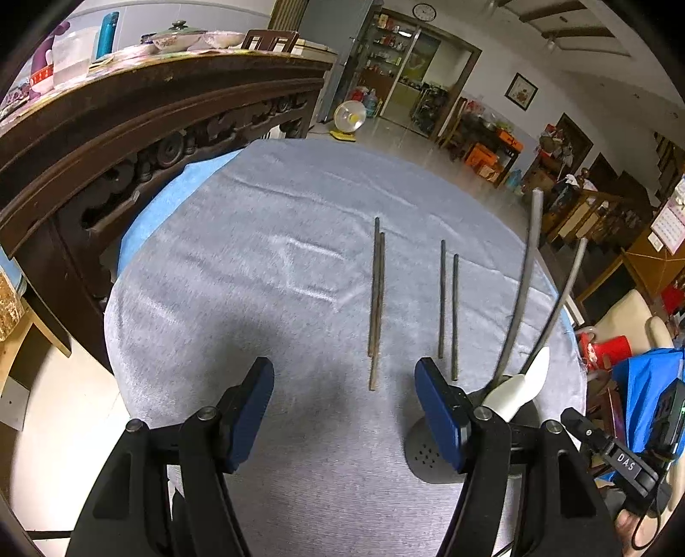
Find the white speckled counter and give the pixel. Not found.
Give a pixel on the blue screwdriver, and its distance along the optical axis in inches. Not visible.
Is the spot at pixel (388, 77) in excess of 260 inches from the lens? No.
